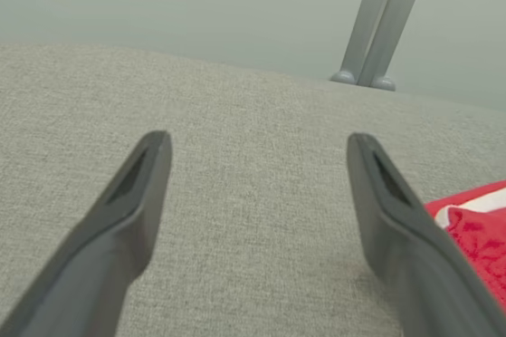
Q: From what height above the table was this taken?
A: It's 17.9 centimeters up.
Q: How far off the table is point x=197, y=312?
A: It's 0.0 centimeters up.
